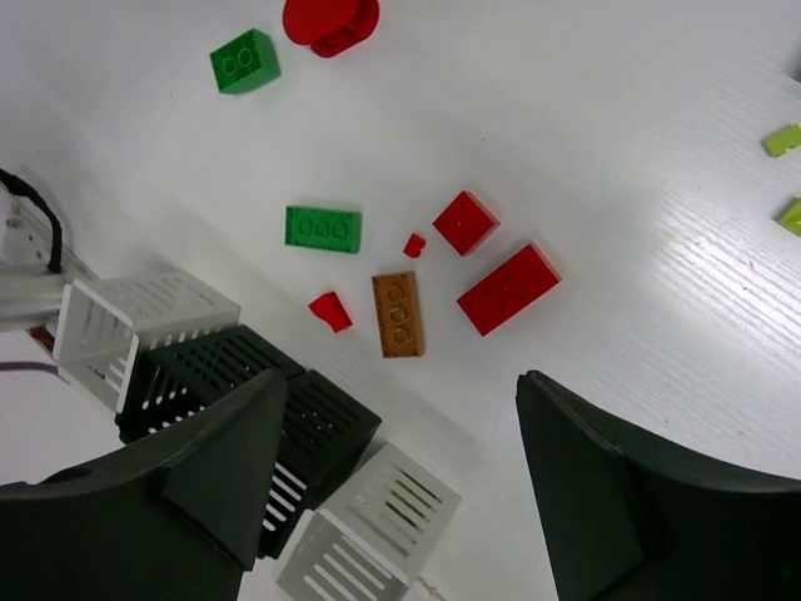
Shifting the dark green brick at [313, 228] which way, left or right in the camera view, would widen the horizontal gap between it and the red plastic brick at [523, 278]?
left
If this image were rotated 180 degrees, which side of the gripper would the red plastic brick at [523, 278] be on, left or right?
left
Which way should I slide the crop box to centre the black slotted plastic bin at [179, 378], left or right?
left
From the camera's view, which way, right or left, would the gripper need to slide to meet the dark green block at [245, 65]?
left
